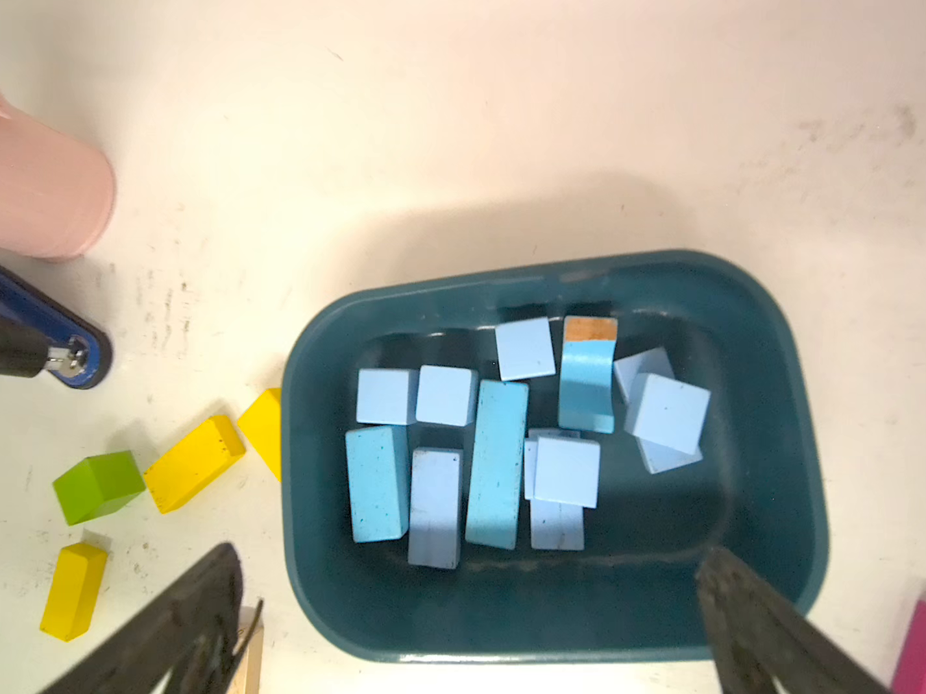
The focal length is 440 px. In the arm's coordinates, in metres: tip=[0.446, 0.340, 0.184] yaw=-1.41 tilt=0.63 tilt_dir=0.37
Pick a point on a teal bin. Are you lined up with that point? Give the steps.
Teal bin: pixel (520, 611)
Going straight down, the gripper lands at: (515, 462)
Gap right in the picture ≈ 0.003 m
Gap up in the picture ≈ -0.064 m
Picture right, in the arm's axes = (cos(yaw), sin(yaw)) = (cos(-1.41), sin(-1.41)) = (0.160, -0.987)
Picture up, in the arm's axes = (-sin(yaw), cos(yaw)) = (0.987, 0.160)
Move = gap right × picture right + gap up × picture up = 0.003 × (0.160, -0.987) + (-0.064) × (0.987, 0.160) = (-0.063, -0.013) m
Target = tip + move = (0.446, 0.340) + (-0.063, -0.013) = (0.383, 0.327) m
Distance to move = √((-0.063)² + (-0.013)²) = 0.064 m
Lined up (within 0.02 m)? 0.064 ≥ 0.02, so no
